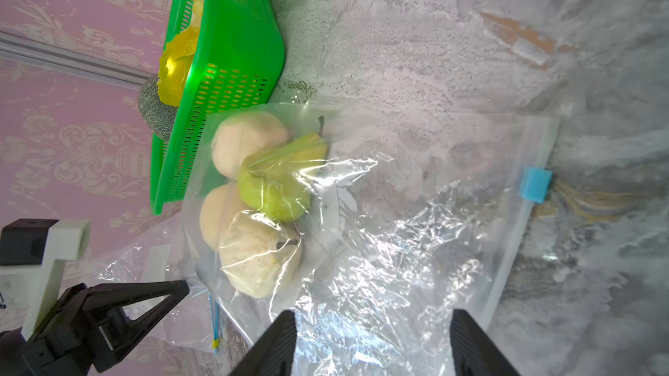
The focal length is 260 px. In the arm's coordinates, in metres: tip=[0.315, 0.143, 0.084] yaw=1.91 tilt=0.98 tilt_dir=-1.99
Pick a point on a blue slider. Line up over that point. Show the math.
Blue slider: at (536, 184)
Spot straight below the gripper: (469, 290)
Offset right in the picture ≈ 0.036 m
Offset up in the picture ≈ 0.052 m
Picture right, in the arm's axes = (cos(yaw), sin(yaw)) = (cos(1.91), sin(1.91)) = (-0.333, 0.943)
Picture up, in the arm's axes = (-sin(yaw), cos(yaw)) = (-0.943, -0.333)
Move = offset right × picture right + offset up × picture up = 0.036 × (-0.333, 0.943) + 0.052 × (-0.943, -0.333) = (-0.061, 0.017) m
Target = tip + move = (0.315, 0.143) + (-0.061, 0.017) = (0.254, 0.160) m
Length of the move = √((-0.061)² + 0.017²) = 0.063 m
Lined up before the move (within 0.02 m)? 0.063 ≥ 0.02, so no
